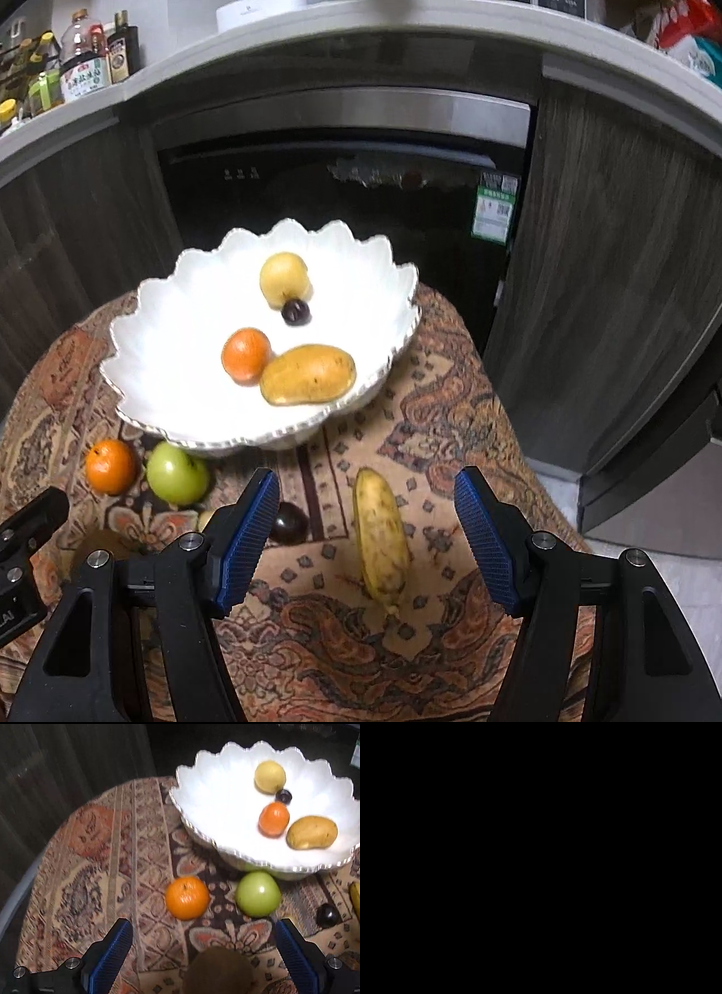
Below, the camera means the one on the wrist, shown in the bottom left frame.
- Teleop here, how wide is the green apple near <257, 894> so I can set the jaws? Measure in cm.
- 4.9 centimetres
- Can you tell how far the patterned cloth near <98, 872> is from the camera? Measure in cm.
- 27.2 centimetres
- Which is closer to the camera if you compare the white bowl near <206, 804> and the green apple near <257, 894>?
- the green apple
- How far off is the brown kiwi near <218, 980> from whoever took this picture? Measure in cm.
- 14.9 centimetres
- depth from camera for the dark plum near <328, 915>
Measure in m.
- 0.195 metres
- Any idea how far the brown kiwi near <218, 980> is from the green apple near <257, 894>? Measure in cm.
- 9.0 centimetres
